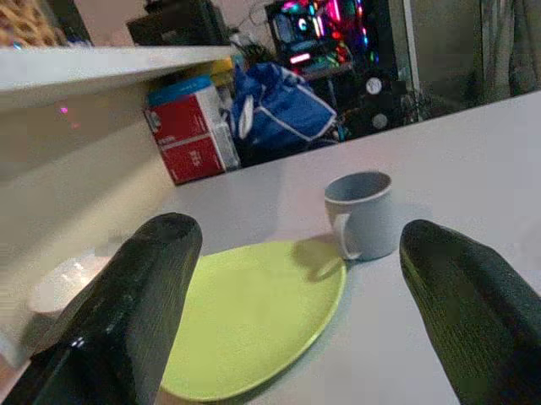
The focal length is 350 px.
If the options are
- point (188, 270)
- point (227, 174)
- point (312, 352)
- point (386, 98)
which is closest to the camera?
point (188, 270)

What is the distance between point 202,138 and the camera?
904 mm

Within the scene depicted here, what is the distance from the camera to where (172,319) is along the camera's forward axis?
3.20 inches

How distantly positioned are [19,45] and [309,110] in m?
0.648

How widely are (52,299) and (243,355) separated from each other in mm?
280

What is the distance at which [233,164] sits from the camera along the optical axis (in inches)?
37.18

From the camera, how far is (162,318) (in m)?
0.074

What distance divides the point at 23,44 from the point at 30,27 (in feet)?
0.105

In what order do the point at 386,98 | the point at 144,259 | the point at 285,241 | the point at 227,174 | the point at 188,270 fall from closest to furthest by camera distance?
1. the point at 144,259
2. the point at 188,270
3. the point at 285,241
4. the point at 227,174
5. the point at 386,98

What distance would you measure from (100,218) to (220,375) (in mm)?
475

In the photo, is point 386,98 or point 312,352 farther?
point 386,98

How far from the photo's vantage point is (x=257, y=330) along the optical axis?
34.1 cm

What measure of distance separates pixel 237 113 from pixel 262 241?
1.719ft

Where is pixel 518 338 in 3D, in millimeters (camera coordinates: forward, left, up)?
(58, -41, -23)

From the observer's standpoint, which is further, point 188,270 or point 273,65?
point 273,65

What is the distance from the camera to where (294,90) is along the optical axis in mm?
942

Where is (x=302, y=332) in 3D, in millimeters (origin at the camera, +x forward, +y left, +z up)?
(312, -26, -116)

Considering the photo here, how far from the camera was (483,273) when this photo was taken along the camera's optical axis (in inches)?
2.71

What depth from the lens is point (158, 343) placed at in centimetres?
7.3

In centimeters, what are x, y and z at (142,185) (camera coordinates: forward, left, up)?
(81.8, 30.9, 4.3)

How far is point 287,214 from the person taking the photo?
1.833ft

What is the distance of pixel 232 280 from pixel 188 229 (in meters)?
0.351

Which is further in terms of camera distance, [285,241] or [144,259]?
[285,241]
